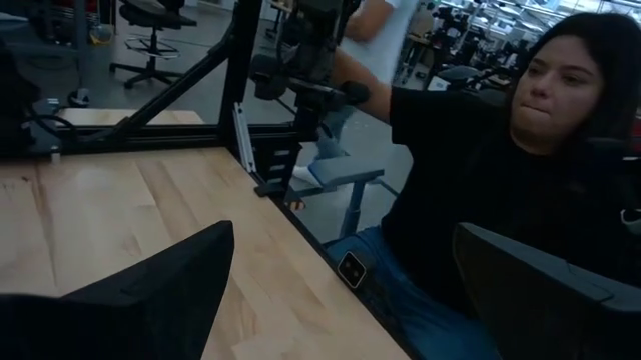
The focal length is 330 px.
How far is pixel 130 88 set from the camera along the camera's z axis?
2.773 metres

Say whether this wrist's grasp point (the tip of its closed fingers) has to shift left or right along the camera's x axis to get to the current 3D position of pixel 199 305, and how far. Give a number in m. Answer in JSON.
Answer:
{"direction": "left", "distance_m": 0.040}

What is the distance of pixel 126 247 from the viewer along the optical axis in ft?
1.411

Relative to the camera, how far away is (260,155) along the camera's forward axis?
2.682 ft

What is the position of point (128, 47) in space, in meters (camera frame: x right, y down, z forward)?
(-1.983, -1.387, 3.286)

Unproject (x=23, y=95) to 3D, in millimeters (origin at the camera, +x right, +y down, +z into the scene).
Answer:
(-439, -129, 472)

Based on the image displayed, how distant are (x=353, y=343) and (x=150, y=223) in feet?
1.100

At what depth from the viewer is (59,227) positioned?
42.4 centimetres

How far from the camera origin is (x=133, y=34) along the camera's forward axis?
338.7 centimetres

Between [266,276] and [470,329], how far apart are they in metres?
0.461

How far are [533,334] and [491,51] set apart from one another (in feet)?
14.172

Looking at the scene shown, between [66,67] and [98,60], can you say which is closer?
[66,67]

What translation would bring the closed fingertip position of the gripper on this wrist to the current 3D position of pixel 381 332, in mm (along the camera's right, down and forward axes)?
(71, 189, 339)

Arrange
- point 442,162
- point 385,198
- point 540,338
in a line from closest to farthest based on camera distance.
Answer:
point 540,338
point 442,162
point 385,198

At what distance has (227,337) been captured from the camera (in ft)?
1.226

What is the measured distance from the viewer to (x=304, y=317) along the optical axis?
0.429m

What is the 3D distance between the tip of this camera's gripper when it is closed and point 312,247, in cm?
45.0

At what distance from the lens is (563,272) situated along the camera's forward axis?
0.072m

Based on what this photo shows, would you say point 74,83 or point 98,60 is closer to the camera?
point 74,83

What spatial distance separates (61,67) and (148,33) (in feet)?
3.079

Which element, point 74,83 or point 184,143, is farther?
point 74,83

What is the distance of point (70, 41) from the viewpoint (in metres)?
2.753

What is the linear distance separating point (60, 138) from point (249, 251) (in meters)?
0.379

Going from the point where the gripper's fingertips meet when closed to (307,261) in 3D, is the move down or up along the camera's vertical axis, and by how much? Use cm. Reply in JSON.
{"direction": "down", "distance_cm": 10.7}

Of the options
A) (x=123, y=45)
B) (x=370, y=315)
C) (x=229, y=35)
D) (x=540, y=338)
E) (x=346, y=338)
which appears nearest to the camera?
(x=540, y=338)

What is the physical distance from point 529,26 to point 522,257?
486.5 centimetres

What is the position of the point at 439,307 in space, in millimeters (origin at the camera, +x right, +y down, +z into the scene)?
(249, 267, 689)
